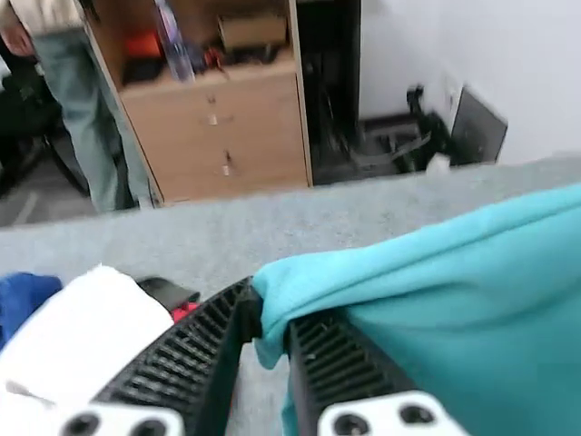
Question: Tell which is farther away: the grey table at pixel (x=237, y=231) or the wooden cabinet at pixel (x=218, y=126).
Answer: the wooden cabinet

